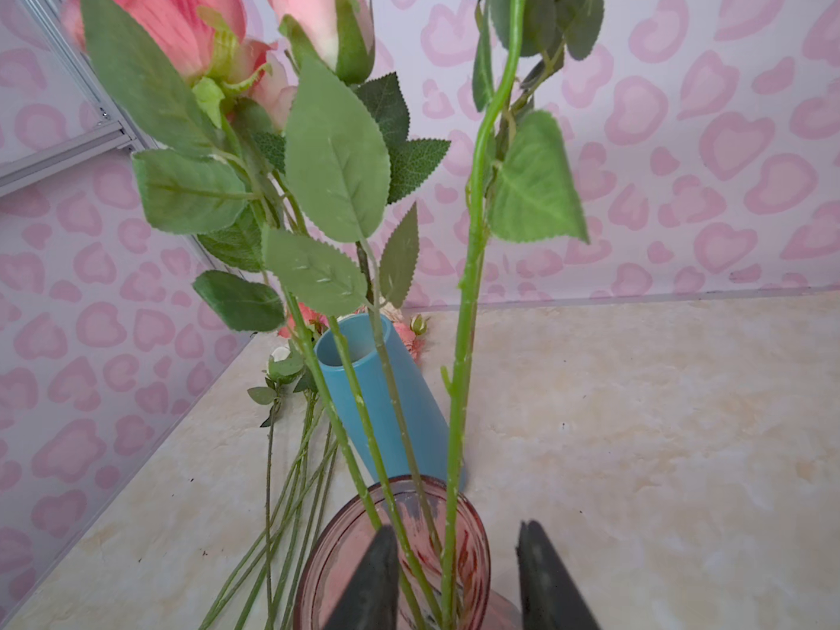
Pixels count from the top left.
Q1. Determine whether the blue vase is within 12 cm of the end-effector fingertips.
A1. no

